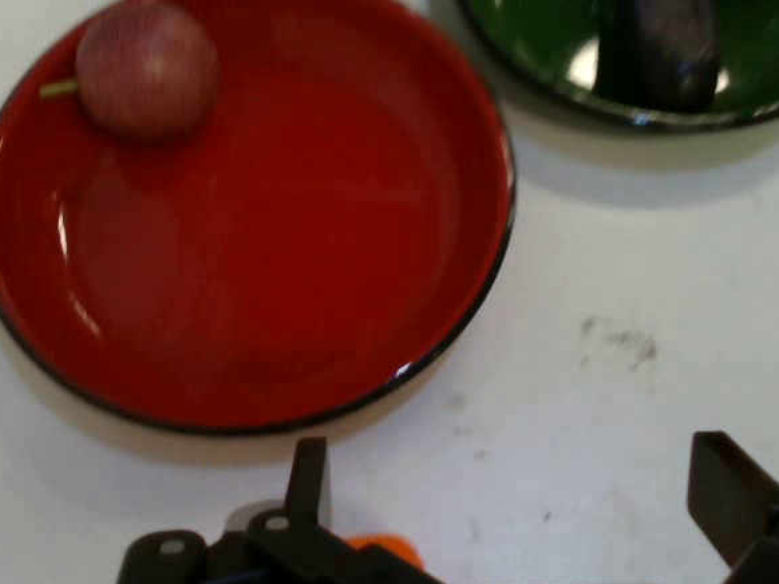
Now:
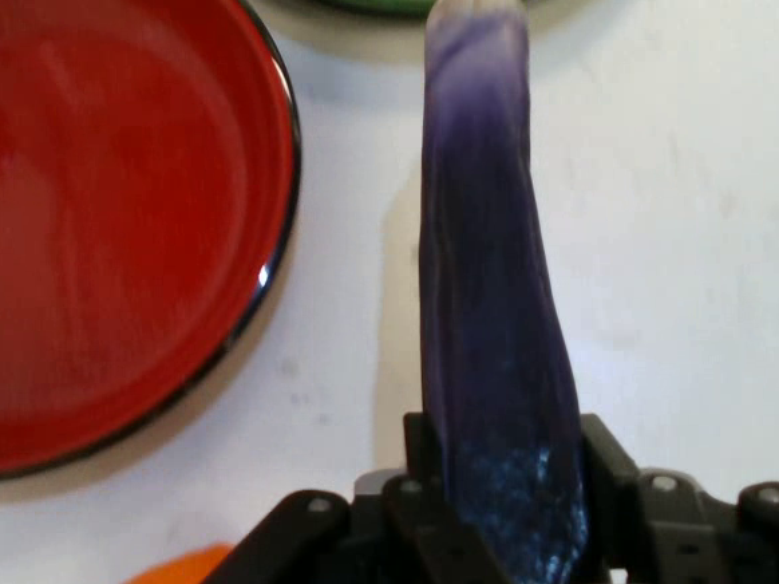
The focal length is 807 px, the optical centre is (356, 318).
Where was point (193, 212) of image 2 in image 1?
[393, 248]
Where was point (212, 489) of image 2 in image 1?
[368, 494]
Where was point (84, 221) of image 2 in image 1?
[295, 235]
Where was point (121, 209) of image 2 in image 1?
[328, 232]
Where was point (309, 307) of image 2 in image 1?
[483, 353]
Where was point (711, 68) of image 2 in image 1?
out of view
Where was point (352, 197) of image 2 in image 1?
[536, 267]
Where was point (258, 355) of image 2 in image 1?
[430, 384]
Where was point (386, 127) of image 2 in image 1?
[575, 216]
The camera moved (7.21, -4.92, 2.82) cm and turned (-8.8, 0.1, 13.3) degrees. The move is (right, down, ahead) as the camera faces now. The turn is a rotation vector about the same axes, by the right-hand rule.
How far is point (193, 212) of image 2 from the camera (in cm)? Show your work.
Same point in image 1: (393, 248)
Lens distortion: small
Without the rotation = (393, 248) rotated by (8.8, -0.1, -13.3) degrees = (360, 115)
Shift in x = 360 − 193 = 167 px
Pixels from centre = 360 − 356 = 4 px
Depth = (focal length × move right − pixels from centre × move ahead) ÷ shift = (807 × 7.21 − 4 × 2.82) ÷ 167 = (5818.47 − 11.28) ÷ 167 = 5807.19 ÷ 167 = 34.8 cm
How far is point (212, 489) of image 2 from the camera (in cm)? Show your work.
Same point in image 1: (368, 494)
Lens distortion: small
Without the rotation = (368, 494) rotated by (8.8, -0.1, -13.3) degrees = (392, 361)
Shift in x = 392 − 212 = 180 px
Pixels from centre = 392 − 356 = 36 px
Depth = (focal length × move right − pixels from centre × move ahead) ÷ shift = (807 × 7.21 − 36 × 2.82) ÷ 180 = (5818.47 − 101.52) ÷ 180 = 5716.95 ÷ 180 = 31.8 cm
